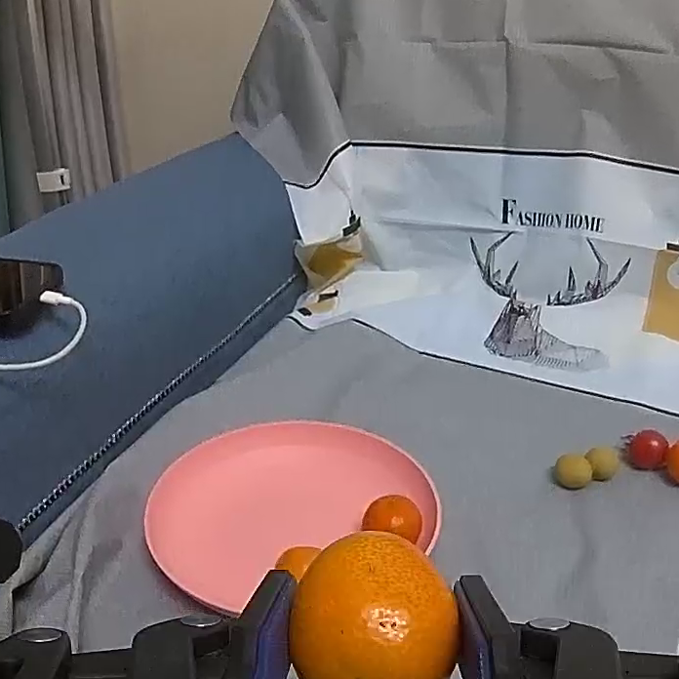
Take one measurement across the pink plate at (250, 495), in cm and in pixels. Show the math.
True size ~ 19.6 cm
Opposite edges: (149, 548), (418, 464)
Size in pixels = sqrt((418 - 149)**2 + (548 - 464)**2) = 282 px
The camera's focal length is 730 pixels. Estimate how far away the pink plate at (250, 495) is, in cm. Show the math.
Depth = focal length * true size / size in pixels = 730 * 19.6 / 282 = 50.7 cm
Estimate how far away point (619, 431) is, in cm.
59.6
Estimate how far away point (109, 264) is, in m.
0.540
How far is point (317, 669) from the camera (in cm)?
11.9
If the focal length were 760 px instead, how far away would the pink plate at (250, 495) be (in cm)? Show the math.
Depth = focal length * true size / size in pixels = 760 * 19.6 / 282 = 52.8 cm
